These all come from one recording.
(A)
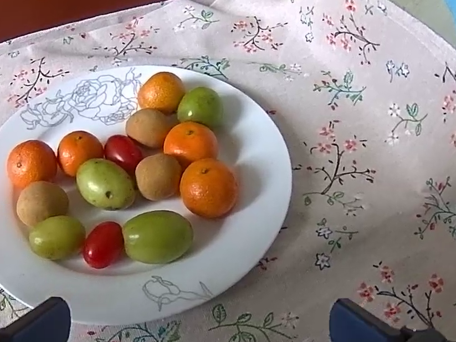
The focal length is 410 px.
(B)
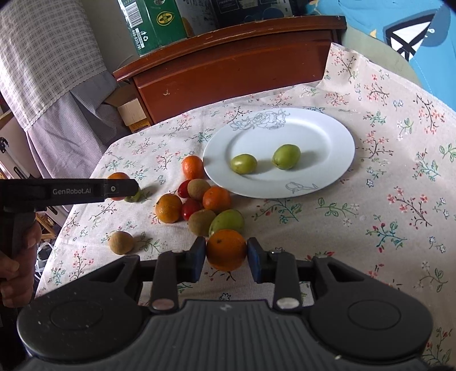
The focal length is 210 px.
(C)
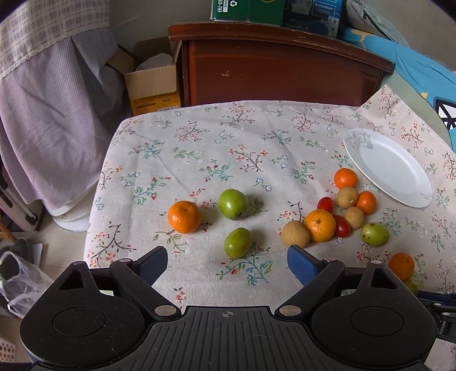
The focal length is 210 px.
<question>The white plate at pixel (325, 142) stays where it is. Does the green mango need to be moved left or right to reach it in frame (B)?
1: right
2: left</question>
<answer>1</answer>
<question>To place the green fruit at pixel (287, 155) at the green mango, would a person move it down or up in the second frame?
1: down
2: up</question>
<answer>1</answer>
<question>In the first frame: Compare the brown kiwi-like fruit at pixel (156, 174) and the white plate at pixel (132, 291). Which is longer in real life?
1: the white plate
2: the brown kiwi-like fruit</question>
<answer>1</answer>
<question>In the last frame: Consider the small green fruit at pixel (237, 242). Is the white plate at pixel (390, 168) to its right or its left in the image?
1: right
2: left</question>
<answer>1</answer>
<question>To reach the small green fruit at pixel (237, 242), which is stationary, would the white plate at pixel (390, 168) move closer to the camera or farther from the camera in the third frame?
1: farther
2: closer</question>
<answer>2</answer>
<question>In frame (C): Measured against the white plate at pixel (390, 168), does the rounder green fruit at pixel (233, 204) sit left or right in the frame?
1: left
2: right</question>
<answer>1</answer>
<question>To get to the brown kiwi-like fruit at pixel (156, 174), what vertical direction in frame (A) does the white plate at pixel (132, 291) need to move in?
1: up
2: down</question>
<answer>1</answer>
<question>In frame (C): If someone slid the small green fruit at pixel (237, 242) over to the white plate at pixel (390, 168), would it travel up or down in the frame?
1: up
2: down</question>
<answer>1</answer>
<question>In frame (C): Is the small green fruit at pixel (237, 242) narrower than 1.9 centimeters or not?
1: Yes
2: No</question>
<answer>2</answer>
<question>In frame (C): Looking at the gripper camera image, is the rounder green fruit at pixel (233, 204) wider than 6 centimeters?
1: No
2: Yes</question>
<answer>1</answer>
